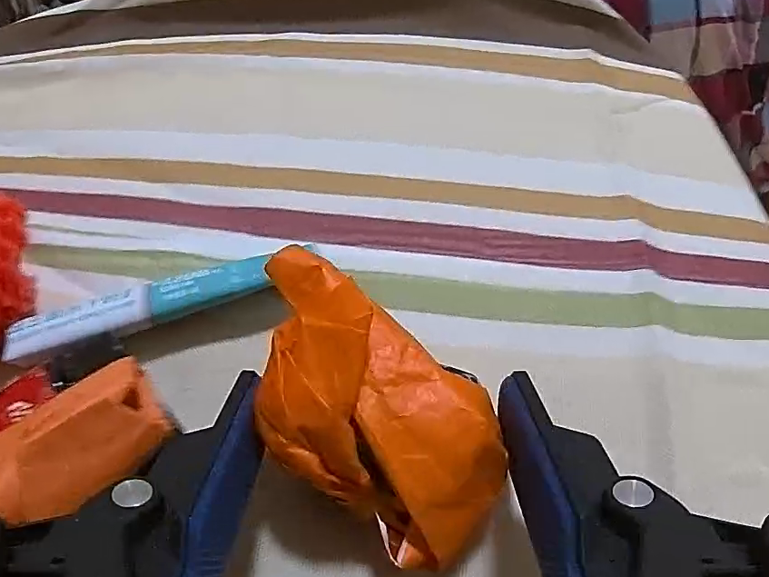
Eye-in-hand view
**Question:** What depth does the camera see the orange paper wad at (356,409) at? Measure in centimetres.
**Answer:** 9.4

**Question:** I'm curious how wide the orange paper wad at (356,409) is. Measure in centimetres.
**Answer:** 3.2

